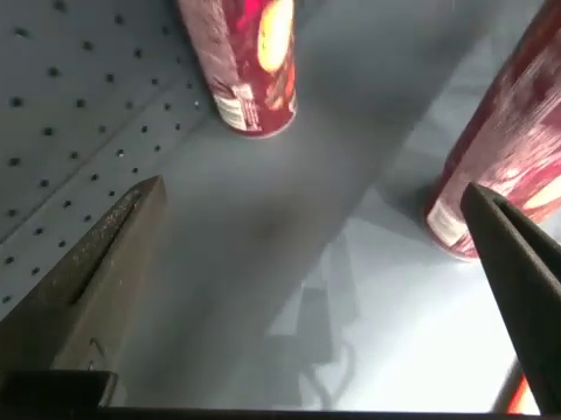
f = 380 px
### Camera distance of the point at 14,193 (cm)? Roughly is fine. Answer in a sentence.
From the lens, the point at 14,193 is about 23 cm away.

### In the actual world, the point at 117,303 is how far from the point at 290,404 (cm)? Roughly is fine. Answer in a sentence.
The direct distance between the point at 117,303 and the point at 290,404 works out to 18 cm.

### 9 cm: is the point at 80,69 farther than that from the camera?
yes

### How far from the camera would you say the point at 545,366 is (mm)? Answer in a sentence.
Seen from the camera, the point at 545,366 lies at a depth of 82 mm.

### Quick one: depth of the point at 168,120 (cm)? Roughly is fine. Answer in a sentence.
The estimated depth of the point at 168,120 from the camera is 30 cm.

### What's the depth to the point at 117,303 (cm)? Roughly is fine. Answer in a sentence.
From the lens, the point at 117,303 is about 9 cm away.

